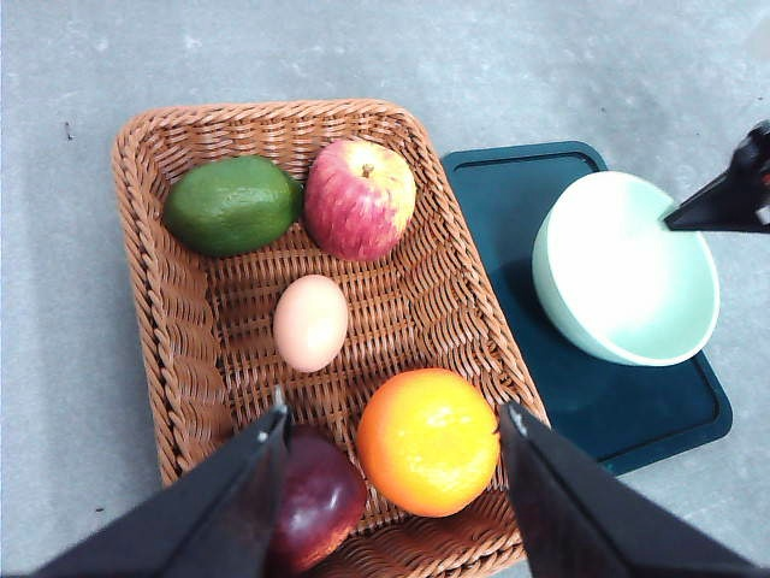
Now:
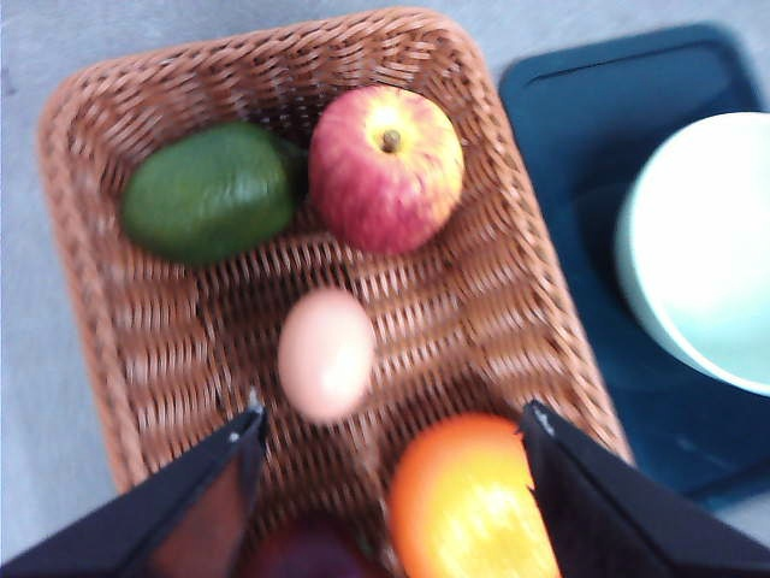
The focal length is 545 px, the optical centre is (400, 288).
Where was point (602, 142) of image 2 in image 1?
[509, 209]
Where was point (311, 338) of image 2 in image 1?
[302, 304]
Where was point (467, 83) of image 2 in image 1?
[417, 148]
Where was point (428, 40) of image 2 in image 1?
[390, 121]
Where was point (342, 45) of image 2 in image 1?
[331, 117]
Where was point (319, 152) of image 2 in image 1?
[318, 171]
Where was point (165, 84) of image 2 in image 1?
[205, 128]
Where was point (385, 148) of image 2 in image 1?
[364, 174]
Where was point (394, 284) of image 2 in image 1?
[360, 289]
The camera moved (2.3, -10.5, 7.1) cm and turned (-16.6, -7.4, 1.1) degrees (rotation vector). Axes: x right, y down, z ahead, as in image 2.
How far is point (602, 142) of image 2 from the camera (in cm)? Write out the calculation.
Match in image 1: (509, 209)
Lens distortion: small
With the camera's turn undone = (509, 209) rotated by (16.6, 7.4, -1.1) degrees = (596, 26)
Parallax in y = 26 - 142 = -116 px
Pixels from centre = 26 - 288 = -262 px
Depth = (focal length · move down - pixels from centre · move ahead) / parallax = (545 · (-10.5) - (-262) · 7.1) / (-116) = (-5722.5 - (-1860.2)) / (-116) = -3862.3 / (-116) = 33.3 cm
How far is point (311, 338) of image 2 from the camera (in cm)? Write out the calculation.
Match in image 1: (302, 304)
Lens distortion: small
With the camera's turn undone = (302, 304) rotated by (16.6, 7.4, -1.1) degrees = (371, 145)
Parallax in y = 145 - 338 = -193 px
Pixels from centre = 145 - 288 = -143 px
Depth = (focal length · move down - pixels from centre · move ahead) / parallax = (545 · (-10.5) - (-143) · 7.1) / (-193) = (-5722.5 - (-1015.3)) / (-193) = -4707.2 / (-193) = 24.4 cm
